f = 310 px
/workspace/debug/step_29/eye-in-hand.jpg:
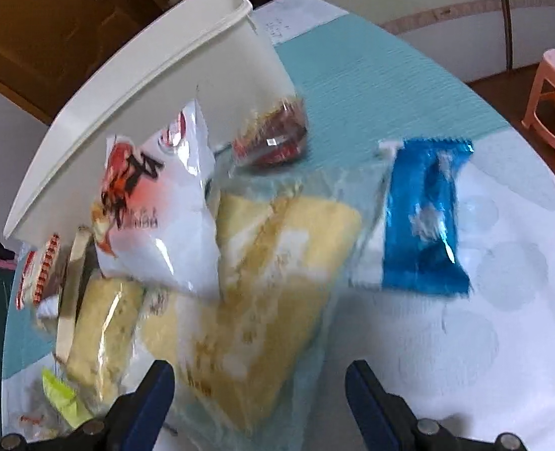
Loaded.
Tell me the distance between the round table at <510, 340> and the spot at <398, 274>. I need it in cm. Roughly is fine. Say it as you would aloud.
six centimetres
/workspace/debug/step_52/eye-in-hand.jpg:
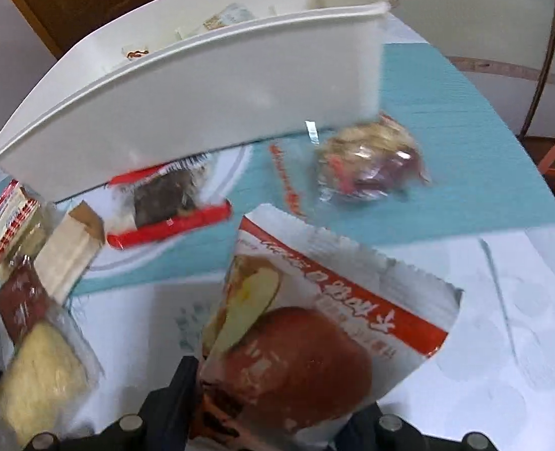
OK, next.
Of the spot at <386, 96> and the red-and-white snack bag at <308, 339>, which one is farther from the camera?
the spot at <386, 96>
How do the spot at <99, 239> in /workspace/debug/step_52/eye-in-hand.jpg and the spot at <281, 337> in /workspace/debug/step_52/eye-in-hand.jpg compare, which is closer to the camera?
the spot at <281, 337> in /workspace/debug/step_52/eye-in-hand.jpg
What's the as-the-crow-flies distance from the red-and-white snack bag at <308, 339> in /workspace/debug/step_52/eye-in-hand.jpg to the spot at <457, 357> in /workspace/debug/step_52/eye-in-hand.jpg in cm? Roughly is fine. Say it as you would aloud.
eight centimetres
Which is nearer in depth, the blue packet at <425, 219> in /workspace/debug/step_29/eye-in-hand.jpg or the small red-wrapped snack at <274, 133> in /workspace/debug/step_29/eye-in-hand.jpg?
the blue packet
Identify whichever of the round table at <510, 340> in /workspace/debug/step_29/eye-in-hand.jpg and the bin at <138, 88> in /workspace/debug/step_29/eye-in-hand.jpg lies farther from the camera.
the bin
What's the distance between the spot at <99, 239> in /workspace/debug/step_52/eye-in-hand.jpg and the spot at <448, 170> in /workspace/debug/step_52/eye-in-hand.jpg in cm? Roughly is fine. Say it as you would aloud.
twenty-two centimetres
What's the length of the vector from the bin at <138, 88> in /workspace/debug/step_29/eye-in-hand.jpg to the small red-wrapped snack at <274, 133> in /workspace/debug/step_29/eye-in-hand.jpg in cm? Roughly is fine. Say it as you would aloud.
nine centimetres
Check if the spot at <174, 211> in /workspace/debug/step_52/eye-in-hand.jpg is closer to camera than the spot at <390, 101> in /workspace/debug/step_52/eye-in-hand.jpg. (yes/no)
yes
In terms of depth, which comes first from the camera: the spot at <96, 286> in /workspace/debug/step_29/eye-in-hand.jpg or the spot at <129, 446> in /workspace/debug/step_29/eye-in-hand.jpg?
the spot at <129, 446> in /workspace/debug/step_29/eye-in-hand.jpg
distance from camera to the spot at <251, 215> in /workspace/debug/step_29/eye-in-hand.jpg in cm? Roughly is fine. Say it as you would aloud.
fourteen centimetres
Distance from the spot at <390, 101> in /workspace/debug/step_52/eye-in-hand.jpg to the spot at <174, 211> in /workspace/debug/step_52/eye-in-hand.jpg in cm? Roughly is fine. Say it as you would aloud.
seventeen centimetres
